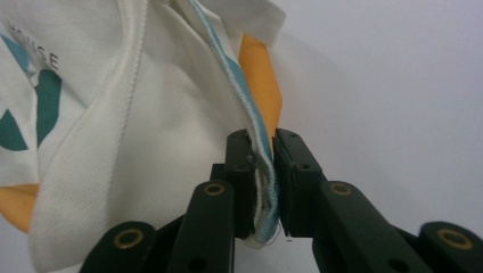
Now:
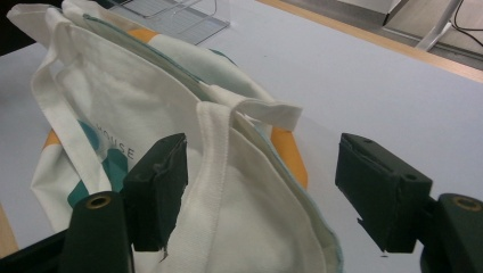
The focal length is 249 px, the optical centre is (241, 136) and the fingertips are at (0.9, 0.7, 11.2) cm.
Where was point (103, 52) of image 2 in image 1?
out of view
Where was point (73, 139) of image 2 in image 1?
out of view
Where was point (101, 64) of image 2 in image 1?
out of view
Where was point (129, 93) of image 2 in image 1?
out of view
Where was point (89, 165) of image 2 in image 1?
[15, 88]
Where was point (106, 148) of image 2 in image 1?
[39, 67]
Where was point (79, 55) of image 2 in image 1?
out of view
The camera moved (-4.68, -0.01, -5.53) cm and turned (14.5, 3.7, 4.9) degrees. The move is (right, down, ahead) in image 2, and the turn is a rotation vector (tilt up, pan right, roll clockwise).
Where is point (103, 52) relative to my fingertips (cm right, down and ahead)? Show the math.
Same point in image 1: out of view, so can't triangulate
Estimated depth ~ 19.7 cm
Right of the camera = (x - centre x) * depth / focal length = (103 - 241) * 19.7 / 249 = -10.9 cm
Down from the camera = (y - centre y) * depth / focal length = (52 - 136) * 19.7 / 249 = -6.6 cm
From the fingertips = (right, down, depth) - fingertips = (-10.9, -6.6, 19.7) - (0.9, 0.7, 11.2) = (-11.8, -7.3, 8.5) cm
Would the fingertips close on that exact spot? no
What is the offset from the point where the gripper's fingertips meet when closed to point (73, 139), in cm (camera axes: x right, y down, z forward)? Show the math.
Same point in image 1: out of view, so can't triangulate
Estimated depth ~ 25.5 cm
Right of the camera ~ -17.4 cm
Down from the camera ~ 0.3 cm
From the fingertips = (right, down, depth) - fingertips = (-17.4, 0.3, 25.5) - (0.9, 0.7, 11.2) = (-18.3, -0.4, 14.3) cm
Would the fingertips close on that exact spot? no
